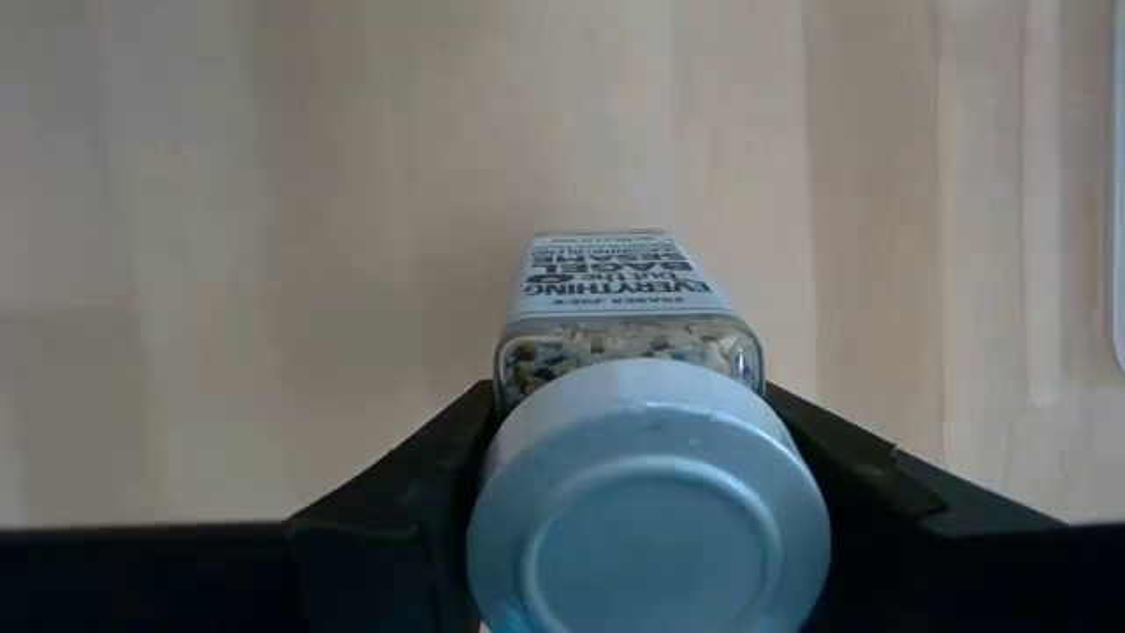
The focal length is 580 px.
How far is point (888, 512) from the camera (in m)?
0.06
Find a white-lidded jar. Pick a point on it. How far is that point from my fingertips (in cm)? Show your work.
Where the fingertips would meet: at (616, 417), depth ~ 10.9 cm
White-lidded jar: at (651, 521), depth ~ 6.4 cm
Forward = object depth - fingertip depth = 6.4 - 10.9 = -4.5 cm
Right of the fingertips ~ 0.0 cm
Down from the fingertips ~ 0.4 cm
Total distance = sqrt(forward**2 + right**2 + down**2) = sqrt((-4.5)**2 + 0.0**2 + 0.4**2) = 4.5 cm
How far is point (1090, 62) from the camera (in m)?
0.20
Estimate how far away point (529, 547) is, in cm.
6.4
